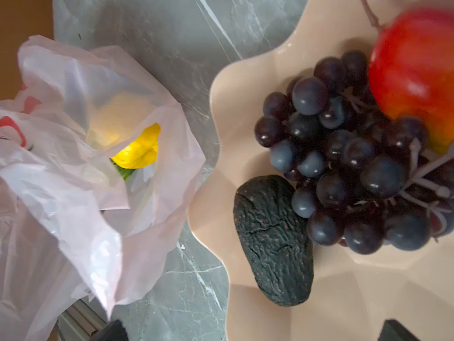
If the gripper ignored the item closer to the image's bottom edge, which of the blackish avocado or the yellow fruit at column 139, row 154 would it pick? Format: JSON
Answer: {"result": "the yellow fruit"}
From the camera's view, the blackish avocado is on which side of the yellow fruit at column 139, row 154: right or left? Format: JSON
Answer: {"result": "right"}
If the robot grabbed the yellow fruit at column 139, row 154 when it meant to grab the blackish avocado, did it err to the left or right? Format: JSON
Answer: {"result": "left"}
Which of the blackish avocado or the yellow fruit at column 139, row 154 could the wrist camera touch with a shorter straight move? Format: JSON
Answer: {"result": "the blackish avocado"}
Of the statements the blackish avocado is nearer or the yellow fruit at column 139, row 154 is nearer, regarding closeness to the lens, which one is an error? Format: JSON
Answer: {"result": "the yellow fruit is nearer"}
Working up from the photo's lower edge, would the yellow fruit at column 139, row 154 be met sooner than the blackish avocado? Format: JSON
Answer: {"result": "no"}
